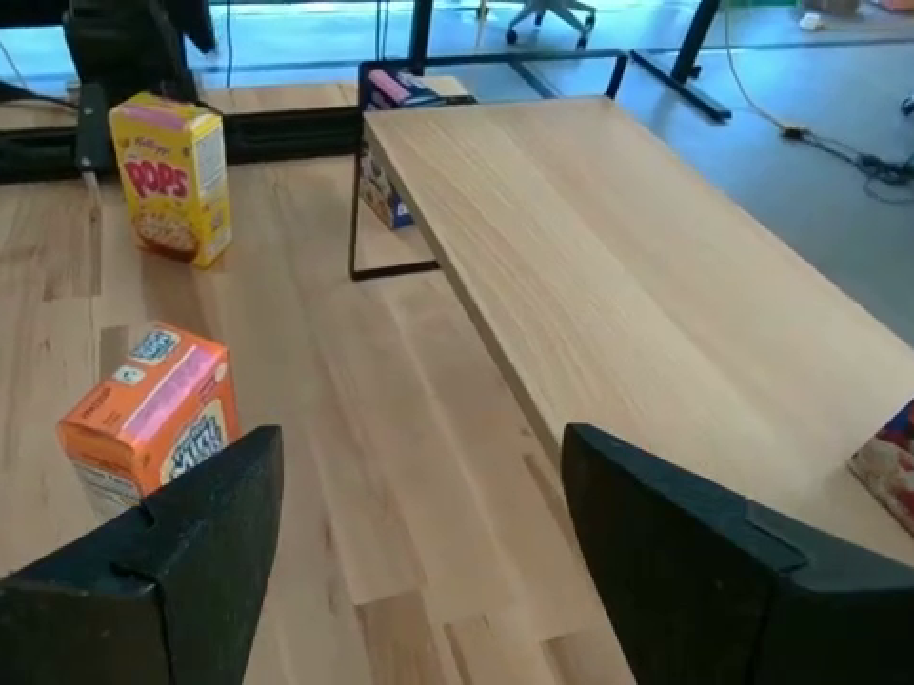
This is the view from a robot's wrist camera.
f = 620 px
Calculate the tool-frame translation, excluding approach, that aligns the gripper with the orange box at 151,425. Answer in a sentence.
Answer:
Shift 4.1 inches left and 2.7 inches down.
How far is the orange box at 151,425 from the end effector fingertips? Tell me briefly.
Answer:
Close to 7.3 inches.
